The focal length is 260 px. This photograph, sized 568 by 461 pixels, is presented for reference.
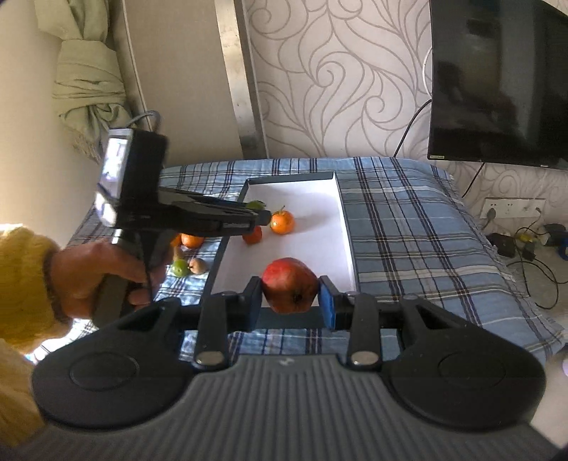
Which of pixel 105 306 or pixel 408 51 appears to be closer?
pixel 105 306

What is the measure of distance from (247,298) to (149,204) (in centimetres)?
13.4

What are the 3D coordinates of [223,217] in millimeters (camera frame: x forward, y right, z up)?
(223, -56, 1)

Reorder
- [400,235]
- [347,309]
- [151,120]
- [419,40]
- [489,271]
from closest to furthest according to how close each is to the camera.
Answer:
1. [347,309]
2. [489,271]
3. [400,235]
4. [419,40]
5. [151,120]

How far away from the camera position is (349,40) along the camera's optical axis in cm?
53.9

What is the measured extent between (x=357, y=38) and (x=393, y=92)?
171 mm

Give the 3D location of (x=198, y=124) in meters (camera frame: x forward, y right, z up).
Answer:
(0.678, -0.252, 0.264)

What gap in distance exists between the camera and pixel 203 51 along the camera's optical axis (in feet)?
1.809

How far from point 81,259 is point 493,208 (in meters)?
1.071

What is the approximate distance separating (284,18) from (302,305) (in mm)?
671

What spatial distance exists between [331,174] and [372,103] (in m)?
0.301

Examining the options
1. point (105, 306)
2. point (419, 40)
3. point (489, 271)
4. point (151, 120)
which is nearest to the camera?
point (105, 306)

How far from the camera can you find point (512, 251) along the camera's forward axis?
719 mm

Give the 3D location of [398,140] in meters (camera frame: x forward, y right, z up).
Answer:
(0.680, 0.314, 0.220)

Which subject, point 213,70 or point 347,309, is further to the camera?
point 213,70

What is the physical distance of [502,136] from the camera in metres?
0.521

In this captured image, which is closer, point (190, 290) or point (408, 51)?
point (190, 290)

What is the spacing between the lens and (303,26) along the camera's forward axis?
0.531 meters

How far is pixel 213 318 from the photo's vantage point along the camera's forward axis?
0.076 m

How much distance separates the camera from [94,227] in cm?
51.9

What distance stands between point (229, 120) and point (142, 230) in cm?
54.6

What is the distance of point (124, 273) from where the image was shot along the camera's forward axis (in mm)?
188

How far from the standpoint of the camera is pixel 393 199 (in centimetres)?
45.9
